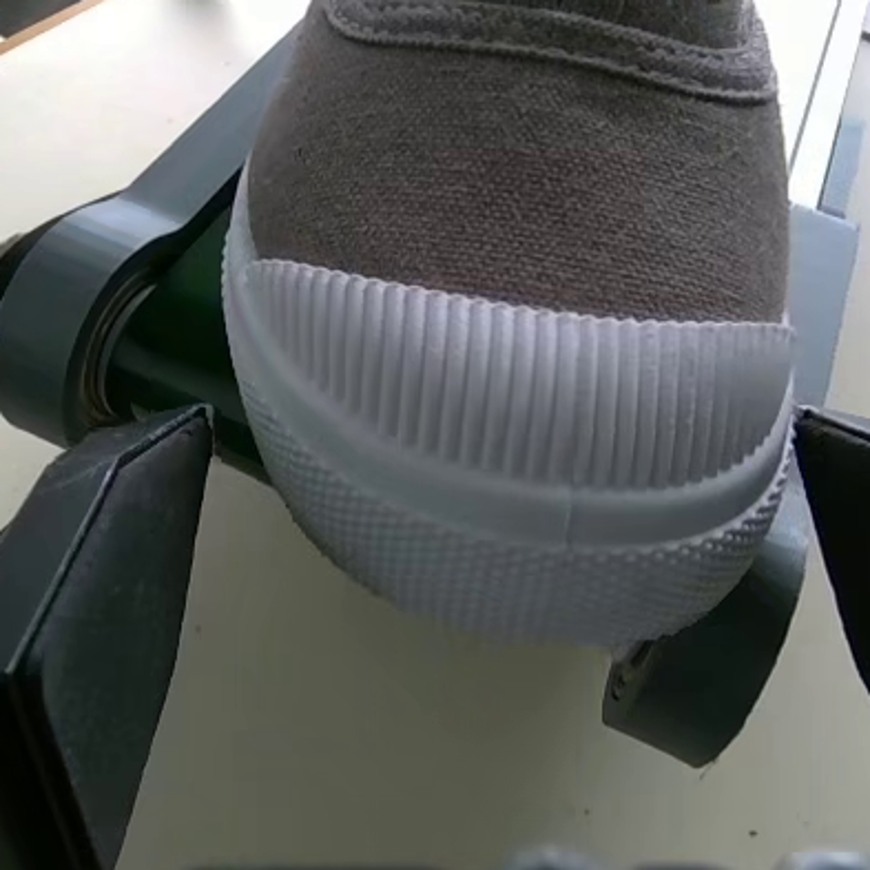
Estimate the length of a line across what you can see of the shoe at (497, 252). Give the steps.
Actual size ≈ 5.7 cm
Edges: (226, 252), (786, 252)
Size in the image = 786 − 226 = 560 px
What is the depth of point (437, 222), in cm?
8.0
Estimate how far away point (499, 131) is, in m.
0.078
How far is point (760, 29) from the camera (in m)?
0.095
